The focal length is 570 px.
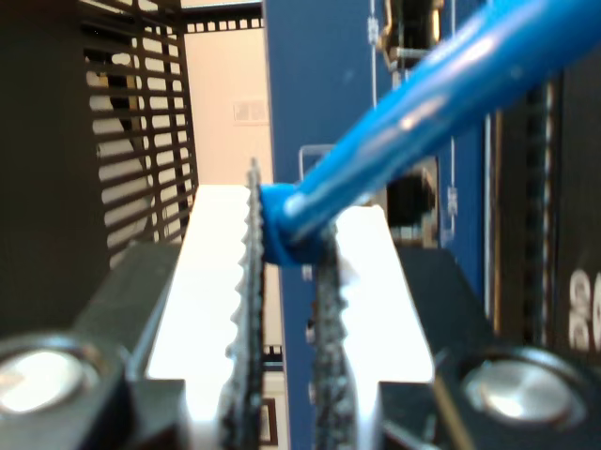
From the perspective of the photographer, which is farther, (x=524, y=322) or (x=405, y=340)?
(x=524, y=322)

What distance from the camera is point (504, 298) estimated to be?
4.38 inches

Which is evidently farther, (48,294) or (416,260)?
(48,294)

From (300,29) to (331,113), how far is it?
0.058 ft

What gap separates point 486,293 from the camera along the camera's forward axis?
11.4cm

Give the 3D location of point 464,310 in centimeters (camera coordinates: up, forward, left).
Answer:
(-1.2, 7.9, -2.2)

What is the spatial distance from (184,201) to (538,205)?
42.0 cm

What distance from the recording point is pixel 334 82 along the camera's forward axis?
116 millimetres

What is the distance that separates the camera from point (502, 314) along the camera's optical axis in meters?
0.112

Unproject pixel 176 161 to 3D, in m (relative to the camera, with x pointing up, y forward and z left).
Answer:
(0.052, 0.482, 0.111)

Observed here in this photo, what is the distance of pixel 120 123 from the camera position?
1.255 feet

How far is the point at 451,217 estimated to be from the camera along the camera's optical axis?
11.8 centimetres

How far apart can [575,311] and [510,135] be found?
0.117 ft

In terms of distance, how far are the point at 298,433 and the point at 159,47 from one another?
39.7 cm

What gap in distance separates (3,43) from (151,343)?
0.255m

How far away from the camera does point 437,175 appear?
117 millimetres

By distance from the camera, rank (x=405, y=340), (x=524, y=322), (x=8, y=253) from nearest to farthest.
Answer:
(x=405, y=340) < (x=524, y=322) < (x=8, y=253)

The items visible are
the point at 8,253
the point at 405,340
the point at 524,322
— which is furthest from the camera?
the point at 8,253

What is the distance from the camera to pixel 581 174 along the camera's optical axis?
10.7 cm

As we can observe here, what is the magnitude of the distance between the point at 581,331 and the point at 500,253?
21 mm

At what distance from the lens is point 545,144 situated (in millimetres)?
108

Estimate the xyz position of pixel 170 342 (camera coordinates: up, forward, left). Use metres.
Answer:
(-0.015, 0.071, 0.017)

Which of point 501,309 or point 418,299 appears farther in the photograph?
point 501,309
